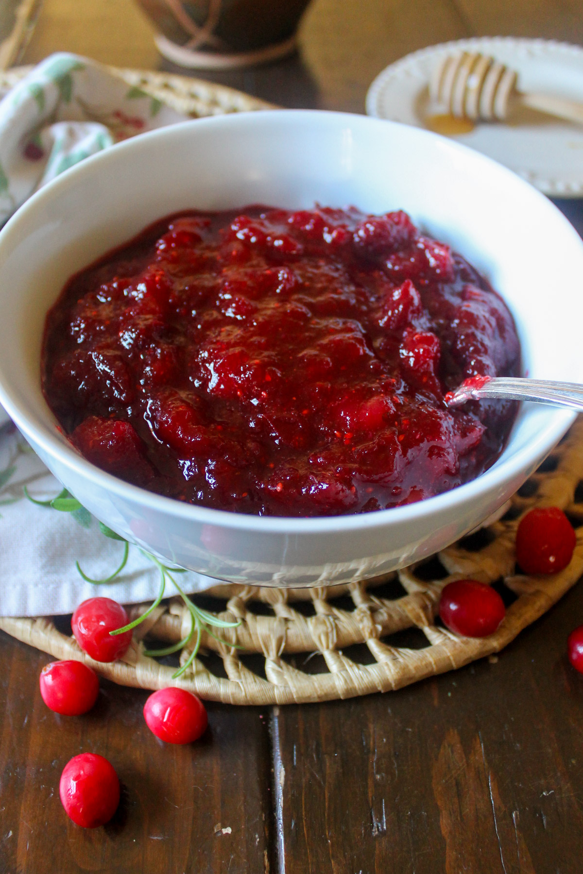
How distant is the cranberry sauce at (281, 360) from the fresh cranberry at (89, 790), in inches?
~4.5 in
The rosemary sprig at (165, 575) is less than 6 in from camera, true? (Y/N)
N
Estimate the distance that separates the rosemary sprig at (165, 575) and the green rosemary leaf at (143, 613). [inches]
~0.5 in
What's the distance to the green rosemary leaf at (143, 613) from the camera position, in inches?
~11.1 in
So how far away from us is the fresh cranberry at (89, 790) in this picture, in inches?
~9.7 in
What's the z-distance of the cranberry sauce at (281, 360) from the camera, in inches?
~11.1 in
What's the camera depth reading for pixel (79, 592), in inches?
~11.2 in
